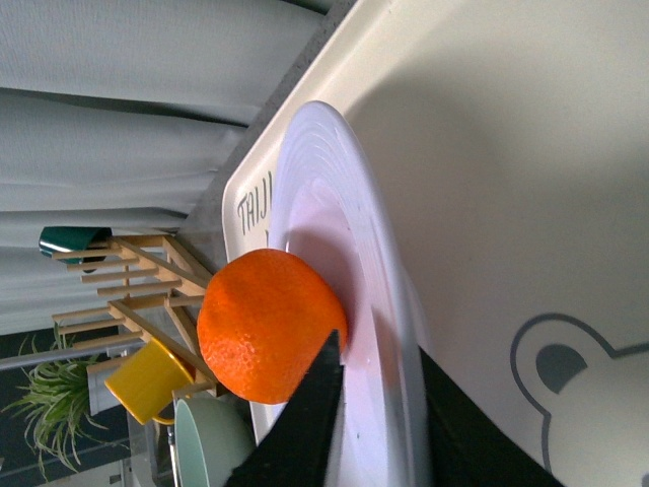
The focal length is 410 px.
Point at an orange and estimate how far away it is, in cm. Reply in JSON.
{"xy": [269, 314], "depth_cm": 15.7}
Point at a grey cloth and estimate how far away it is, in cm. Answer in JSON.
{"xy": [91, 159], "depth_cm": 32.5}
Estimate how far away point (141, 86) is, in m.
0.253
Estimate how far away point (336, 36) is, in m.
0.205
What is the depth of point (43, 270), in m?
0.682
